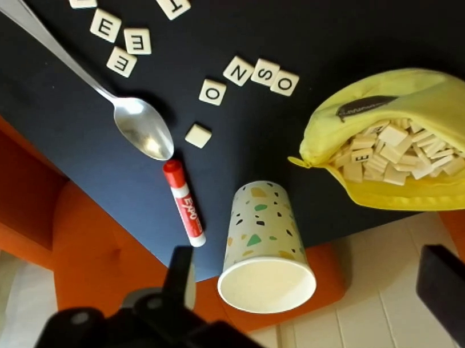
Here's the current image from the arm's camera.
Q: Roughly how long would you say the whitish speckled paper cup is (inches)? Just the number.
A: 5.0
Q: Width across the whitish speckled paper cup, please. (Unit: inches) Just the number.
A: 2.9
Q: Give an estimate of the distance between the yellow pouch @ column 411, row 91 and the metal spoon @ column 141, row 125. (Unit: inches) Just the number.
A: 8.7
